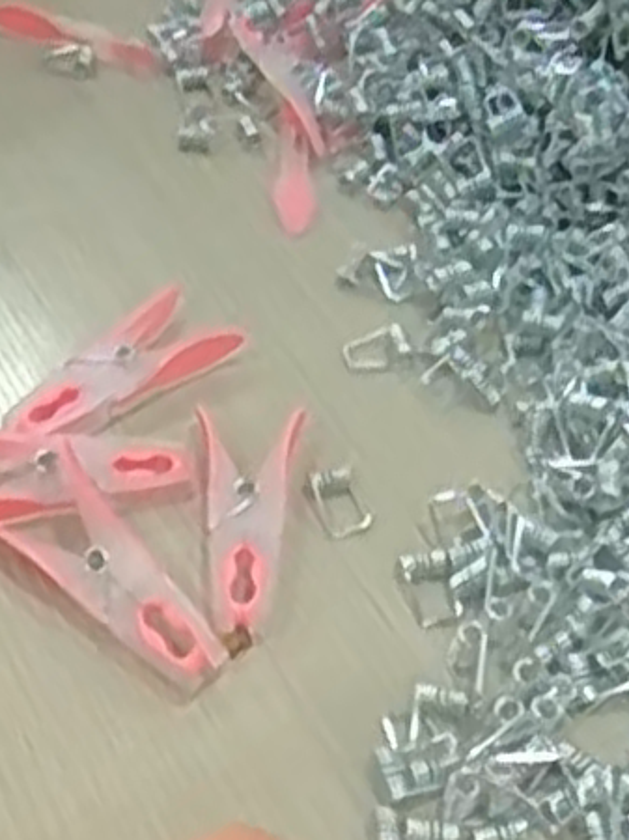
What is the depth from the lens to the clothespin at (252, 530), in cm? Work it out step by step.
Edge pixels: (302, 410), (234, 653)
Actual size across the line of sight ≈ 7.3 cm
Size in the image = √((302 - 234)² + (653 - 410)²) = 252 px
Focal length ≈ 1270 px
Depth = focal length · actual size / size in the image = 1270 · 7.3 / 252 = 36.8 cm
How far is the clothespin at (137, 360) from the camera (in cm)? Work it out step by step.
Edge pixels: (24, 433), (231, 328)
Actual size across the line of sight ≈ 7.4 cm
Size in the image = √((231 - 24)² + (433 - 328)²) = 232 px
Depth = focal length · actual size / size in the image = 1270 · 7.4 / 232 = 40.5 cm
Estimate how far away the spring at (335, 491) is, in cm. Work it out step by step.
Edge pixels: (321, 469), (353, 536)
Actual size across the line of sight ≈ 2.2 cm
Size in the image = √((353 - 321)² + (536 - 469)²) = 74 px
Depth = focal length · actual size / size in the image = 1270 · 2.2 / 74 = 37.8 cm
